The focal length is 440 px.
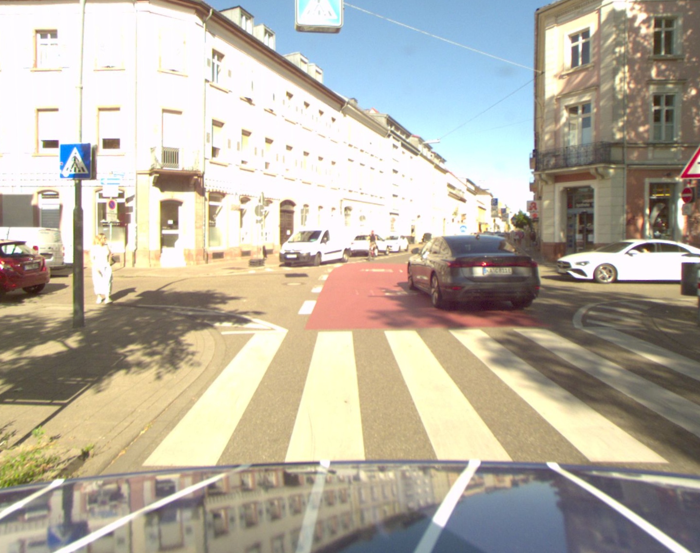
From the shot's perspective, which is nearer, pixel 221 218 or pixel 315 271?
pixel 315 271

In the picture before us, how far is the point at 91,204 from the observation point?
1877 cm

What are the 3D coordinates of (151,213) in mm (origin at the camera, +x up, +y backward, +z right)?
(2795, -18904, -8811)

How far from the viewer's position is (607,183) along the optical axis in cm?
1933

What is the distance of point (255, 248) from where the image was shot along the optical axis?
81.1ft

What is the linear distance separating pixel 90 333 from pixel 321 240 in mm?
13395

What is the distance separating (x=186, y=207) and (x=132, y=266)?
3516mm

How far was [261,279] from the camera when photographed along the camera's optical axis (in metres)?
15.9

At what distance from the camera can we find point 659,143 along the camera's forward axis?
19251 mm

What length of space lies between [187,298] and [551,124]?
61.3 ft

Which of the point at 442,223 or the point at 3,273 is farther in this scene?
the point at 442,223

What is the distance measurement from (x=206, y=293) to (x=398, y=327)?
611 centimetres

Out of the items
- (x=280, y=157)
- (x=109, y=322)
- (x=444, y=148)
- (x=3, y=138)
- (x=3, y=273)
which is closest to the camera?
(x=109, y=322)

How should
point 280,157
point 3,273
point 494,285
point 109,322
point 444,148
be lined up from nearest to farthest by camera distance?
point 494,285, point 109,322, point 3,273, point 280,157, point 444,148

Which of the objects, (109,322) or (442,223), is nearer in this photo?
(109,322)

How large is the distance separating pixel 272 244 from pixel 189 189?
7565mm

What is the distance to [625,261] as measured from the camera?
14194 mm

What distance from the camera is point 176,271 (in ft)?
60.5

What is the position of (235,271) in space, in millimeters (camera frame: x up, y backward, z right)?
(249, -18940, -5030)

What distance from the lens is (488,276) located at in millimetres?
7746

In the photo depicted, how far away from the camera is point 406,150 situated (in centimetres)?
5250

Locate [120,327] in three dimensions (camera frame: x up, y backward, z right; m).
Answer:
(-0.92, -7.89, -4.18)

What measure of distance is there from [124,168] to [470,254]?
16.4m
